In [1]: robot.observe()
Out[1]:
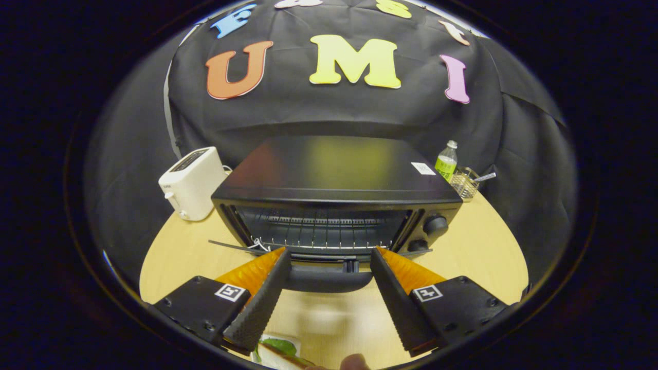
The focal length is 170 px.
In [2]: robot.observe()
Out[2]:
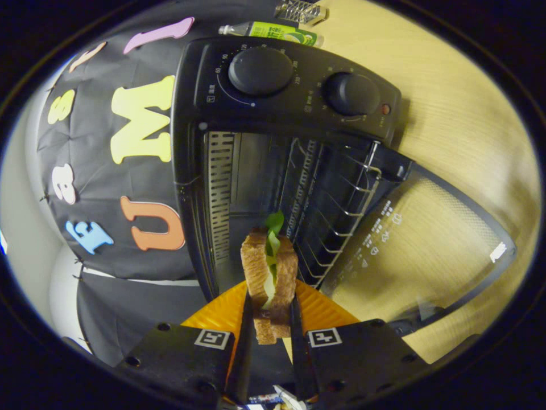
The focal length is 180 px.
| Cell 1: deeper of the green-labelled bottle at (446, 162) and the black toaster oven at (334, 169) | green-labelled bottle |
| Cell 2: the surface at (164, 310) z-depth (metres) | 0.626 |
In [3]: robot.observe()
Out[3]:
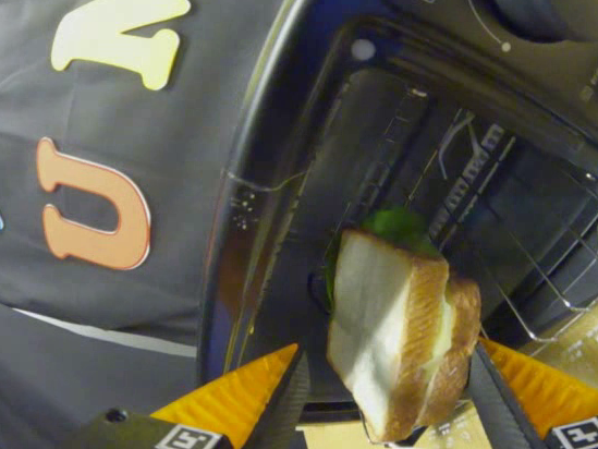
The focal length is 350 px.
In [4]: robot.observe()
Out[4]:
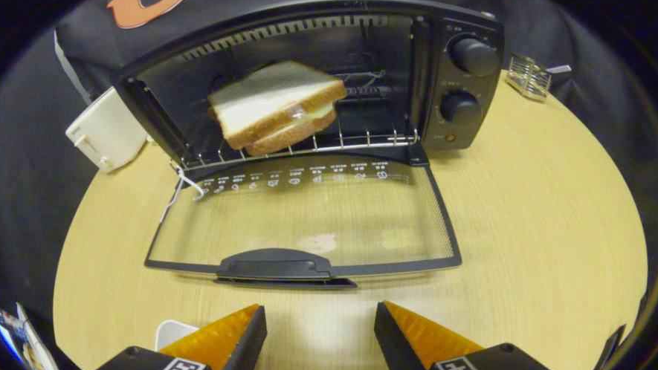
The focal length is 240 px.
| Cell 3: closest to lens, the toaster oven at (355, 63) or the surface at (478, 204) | toaster oven at (355, 63) |
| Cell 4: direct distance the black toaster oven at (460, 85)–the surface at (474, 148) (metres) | 0.130 |
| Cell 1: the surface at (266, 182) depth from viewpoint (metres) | 0.182 |
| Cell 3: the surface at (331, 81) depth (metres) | 0.068 |
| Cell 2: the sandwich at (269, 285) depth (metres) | 0.105 |
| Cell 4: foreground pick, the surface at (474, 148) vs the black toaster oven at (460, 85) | black toaster oven at (460, 85) |
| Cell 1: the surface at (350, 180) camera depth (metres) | 0.192 |
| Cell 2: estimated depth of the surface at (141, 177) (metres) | 0.555 |
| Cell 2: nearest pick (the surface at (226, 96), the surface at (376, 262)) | surface at (226, 96) |
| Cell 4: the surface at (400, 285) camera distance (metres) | 0.153 |
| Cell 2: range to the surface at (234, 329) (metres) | 0.067 |
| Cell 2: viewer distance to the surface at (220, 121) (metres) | 0.088 |
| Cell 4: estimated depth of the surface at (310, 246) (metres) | 0.178 |
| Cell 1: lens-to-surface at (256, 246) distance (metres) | 0.238 |
